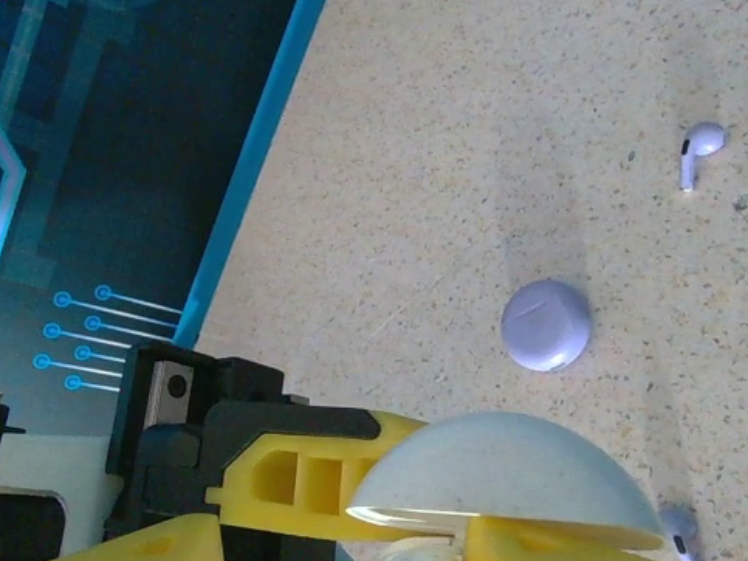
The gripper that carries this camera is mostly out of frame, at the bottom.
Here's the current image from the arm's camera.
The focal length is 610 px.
fingertip aim correction toward the white earbud at x=706, y=137 (centimeters; count right and down as positive): 17.6, -2.3
forward reach from the jaw tips to the white earbud at x=706, y=137 (centimeters): 22.7
